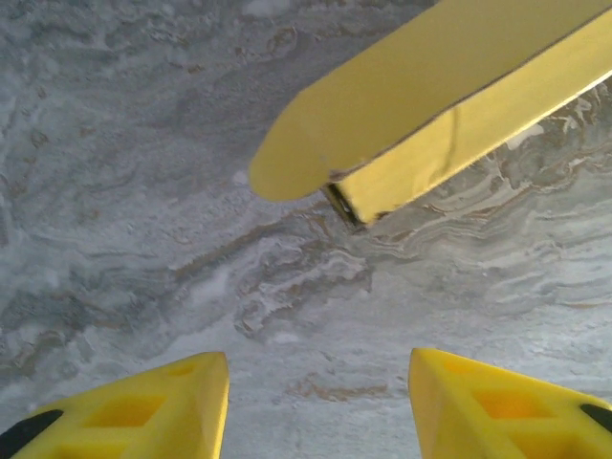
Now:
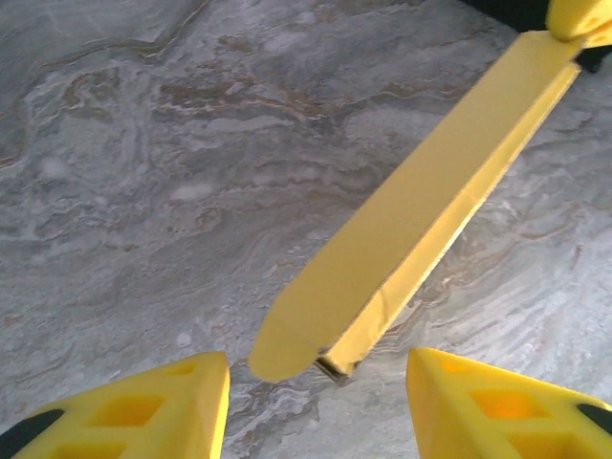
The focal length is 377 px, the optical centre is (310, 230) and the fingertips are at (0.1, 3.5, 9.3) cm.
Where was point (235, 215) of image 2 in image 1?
[314, 41]
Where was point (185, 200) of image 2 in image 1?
[257, 16]
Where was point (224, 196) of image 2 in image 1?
[303, 15]
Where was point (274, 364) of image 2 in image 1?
[277, 178]
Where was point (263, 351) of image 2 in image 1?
[268, 157]
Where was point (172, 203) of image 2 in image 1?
[243, 18]
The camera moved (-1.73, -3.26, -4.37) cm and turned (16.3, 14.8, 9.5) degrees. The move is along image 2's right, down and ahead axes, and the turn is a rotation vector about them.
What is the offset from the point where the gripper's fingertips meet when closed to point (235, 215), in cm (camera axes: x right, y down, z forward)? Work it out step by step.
Same point in image 1: (314, 41)
Lens distortion: small
Without the rotation = (314, 41) rotated by (-16.3, -14.8, -9.5) degrees = (197, 166)
Parallax in y = 166 - 215 = -49 px
Pixels from centre = 166 - 230 = -64 px
Depth = (focal length * move down - pixels from centre * move ahead) / parallax = (377 * (-3.26) - (-64) * (-4.37)) / (-49) = (-1229.02 - 279.68) / (-49) = -1508.7 / (-49) = 30.8 cm
Right of the camera = (x - centre x) * depth / focal length = (235 - 310) * 30.8 / 377 = -6.1 cm
Down from the camera = (y - centre y) * depth / focal length = (215 - 230) * 30.8 / 377 = -1.2 cm
Offset = (right, down, depth) - fingertips = (-6.1, -1.2, 30.8) - (0.1, 3.5, 9.3) = (-6.2, -4.7, 21.5) cm
Between the fingers? no
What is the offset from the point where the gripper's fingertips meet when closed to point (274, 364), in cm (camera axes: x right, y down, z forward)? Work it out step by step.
Same point in image 1: (277, 178)
Lens distortion: small
Without the rotation = (277, 178) rotated by (-16.3, -14.8, -9.5) degrees = (174, 301)
Parallax in x = 174 - 274 = -100 px
Pixels from centre = 174 - 310 = -136 px
Depth = (focal length * move right - pixels from centre * move ahead) / parallax = (377 * (-1.73) - (-136) * (-4.37)) / (-100) = (-652.21 - 594.32) / (-100) = -1246.53 / (-100) = 12.5 cm
Right of the camera = (x - centre x) * depth / focal length = (274 - 310) * 12.5 / 377 = -1.2 cm
Down from the camera = (y - centre y) * depth / focal length = (364 - 230) * 12.5 / 377 = 4.4 cm
Offset = (right, down, depth) - fingertips = (-1.2, 4.4, 12.5) - (0.1, 3.5, 9.3) = (-1.3, 0.9, 3.2) cm
Between the fingers? no
